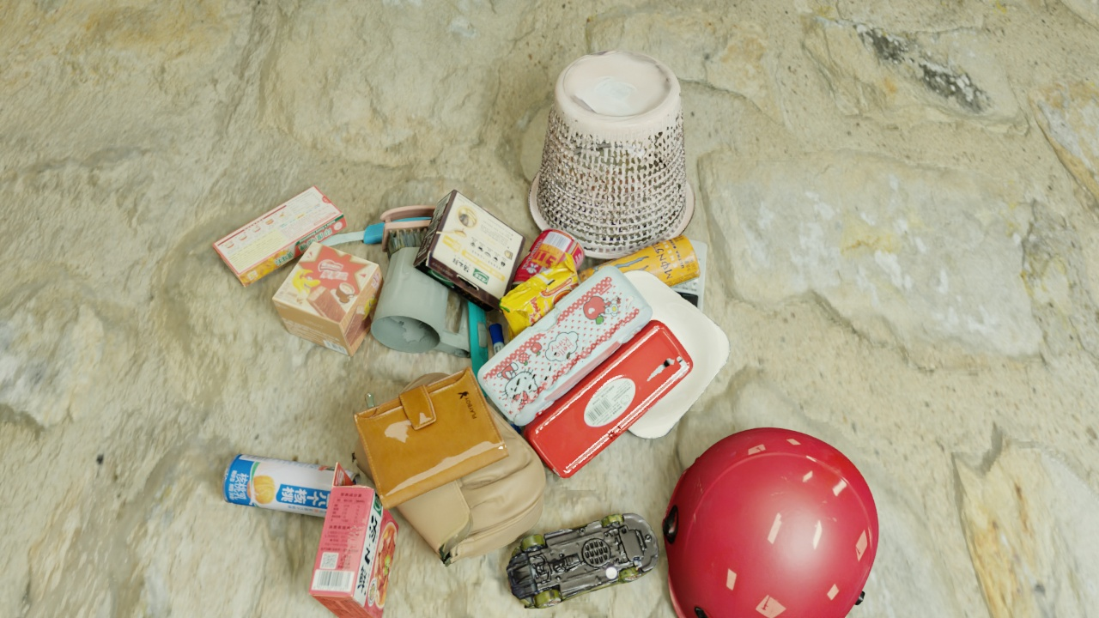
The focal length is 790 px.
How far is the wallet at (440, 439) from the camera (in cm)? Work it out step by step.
Endpoints: (367, 469), (492, 415)
Physical size ~ 13.6 cm
Size in pixels = sqrt((492 - 367)**2 + (469 - 415)**2) = 136 px
Distance = focal length * physical size / size in pixels = 790 * 13.6 / 136 = 79.0 cm
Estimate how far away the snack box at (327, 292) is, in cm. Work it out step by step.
Endpoints: (276, 290), (369, 325)
Physical size ~ 12.1 cm
Size in pixels = sqrt((369 - 276)**2 + (325 - 290)**2) = 99 px
Distance = focal length * physical size / size in pixels = 790 * 12.1 / 99 = 96.6 cm
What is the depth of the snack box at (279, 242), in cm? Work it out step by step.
Endpoints: (227, 265), (333, 203)
Physical size ~ 16.2 cm
Size in pixels = sqrt((333 - 227)**2 + (265 - 203)**2) = 123 px
Distance = focal length * physical size / size in pixels = 790 * 16.2 / 123 = 104.0 cm
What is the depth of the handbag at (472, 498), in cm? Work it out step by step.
Endpoints: (530, 445), (429, 546)
Physical size ~ 15.0 cm
Size in pixels = sqrt((530 - 429)**2 + (546 - 445)**2) = 143 px
Distance = focal length * physical size / size in pixels = 790 * 15.0 / 143 = 82.9 cm
